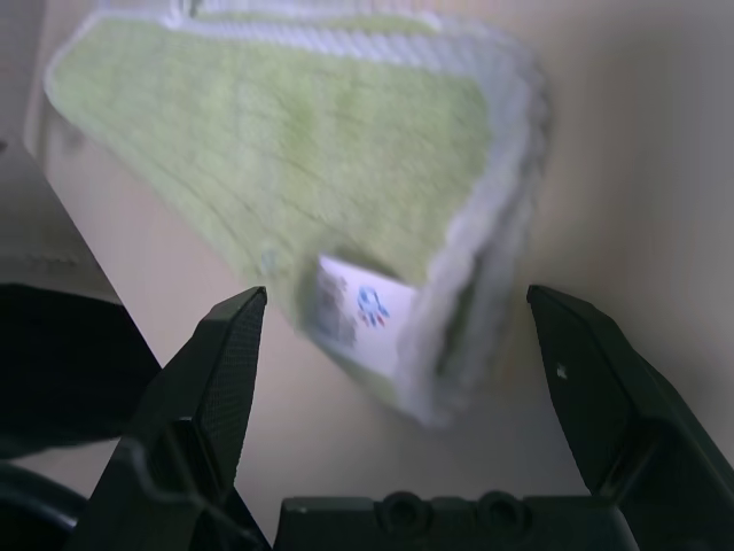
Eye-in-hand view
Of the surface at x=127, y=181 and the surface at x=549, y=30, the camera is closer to the surface at x=549, y=30.
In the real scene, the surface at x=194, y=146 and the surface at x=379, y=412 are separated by 17cm, point to point.
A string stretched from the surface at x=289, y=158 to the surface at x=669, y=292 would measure 14cm.
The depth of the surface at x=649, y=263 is 10cm.
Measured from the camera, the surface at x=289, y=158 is 18cm away.
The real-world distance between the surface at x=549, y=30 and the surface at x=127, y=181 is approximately 30cm.
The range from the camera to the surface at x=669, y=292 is 10cm.
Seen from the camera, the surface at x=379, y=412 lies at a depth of 17cm.
